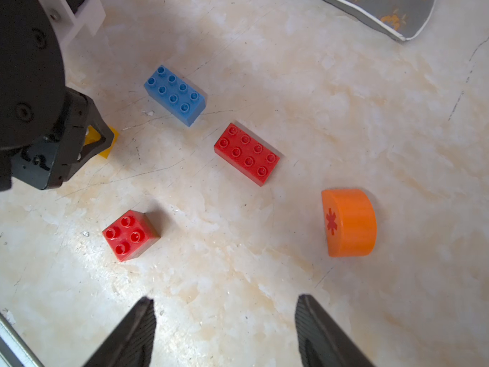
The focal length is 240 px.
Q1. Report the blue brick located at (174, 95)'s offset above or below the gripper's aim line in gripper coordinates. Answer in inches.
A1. In gripper coordinates, the vertical correction needed to align with the blue brick located at (174, 95) is 1.9 in up.

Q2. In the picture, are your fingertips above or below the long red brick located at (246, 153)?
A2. The fingertips appear below the long red brick located at (246, 153) in the picture.

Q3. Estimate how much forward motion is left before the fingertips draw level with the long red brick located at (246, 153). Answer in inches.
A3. Looks like 7.0 in.

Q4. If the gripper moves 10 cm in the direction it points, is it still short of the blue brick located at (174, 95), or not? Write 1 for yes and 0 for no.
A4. 1

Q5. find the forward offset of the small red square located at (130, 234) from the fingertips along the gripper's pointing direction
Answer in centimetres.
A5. 10.9 cm along the approach axis.

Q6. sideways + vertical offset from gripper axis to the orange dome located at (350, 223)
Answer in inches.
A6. The sideways and vertical offset from the gripper's axis to the orange dome located at (350, 223) is 4.6 in to the right and 1.7 in down.

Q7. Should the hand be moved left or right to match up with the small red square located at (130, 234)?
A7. Should be left.

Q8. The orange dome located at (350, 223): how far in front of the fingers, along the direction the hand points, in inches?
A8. 4.7 in.

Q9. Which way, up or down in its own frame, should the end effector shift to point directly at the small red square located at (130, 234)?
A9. In the end effector's frame, the vertical direction toward the small red square located at (130, 234) is down.

